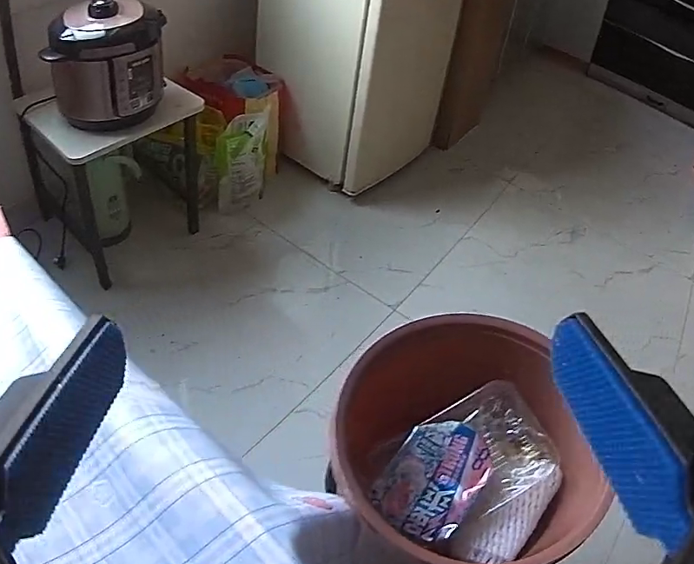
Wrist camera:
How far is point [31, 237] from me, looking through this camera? 1.38 m
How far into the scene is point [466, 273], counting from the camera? 1.56 m
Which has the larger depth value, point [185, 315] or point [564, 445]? point [185, 315]
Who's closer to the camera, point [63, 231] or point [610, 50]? point [63, 231]
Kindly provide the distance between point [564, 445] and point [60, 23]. 1.19 m
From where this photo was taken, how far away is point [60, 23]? 0.94 m
